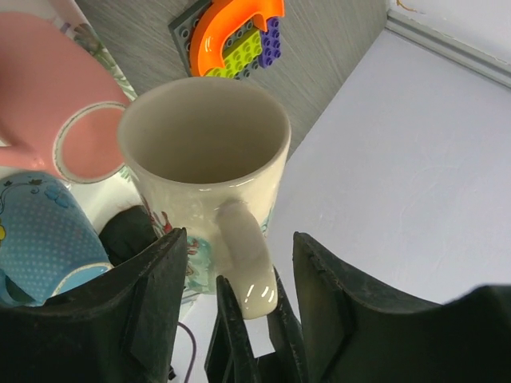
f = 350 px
Query: Starting from the middle of the photo, should the arm slide left or right to touch the mug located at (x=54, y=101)? Answer in JSON.
Result: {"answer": "left"}
Query: If a vertical line through the gripper splits the frame and I delete the piece holding the mug, is it the left or right piece that gets deleted? Answer in JSON.
Result: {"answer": "left"}
